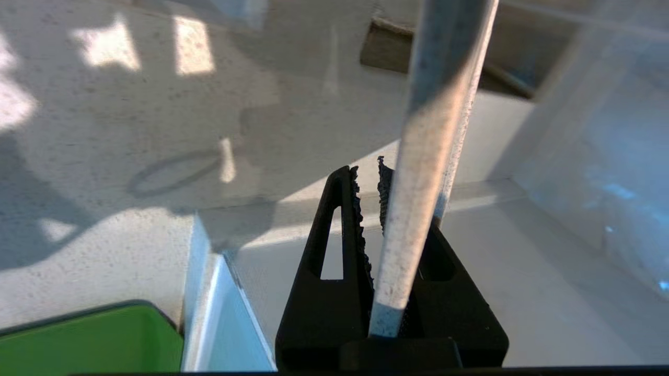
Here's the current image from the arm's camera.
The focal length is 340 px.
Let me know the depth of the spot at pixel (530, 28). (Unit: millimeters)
About 551 mm
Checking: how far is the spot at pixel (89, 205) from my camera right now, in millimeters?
About 267 mm
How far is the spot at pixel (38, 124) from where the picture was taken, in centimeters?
About 21.8 cm
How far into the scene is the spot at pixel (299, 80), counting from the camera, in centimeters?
About 29.7 cm
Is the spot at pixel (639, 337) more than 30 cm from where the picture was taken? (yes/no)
Yes
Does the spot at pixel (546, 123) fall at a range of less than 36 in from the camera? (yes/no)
Yes
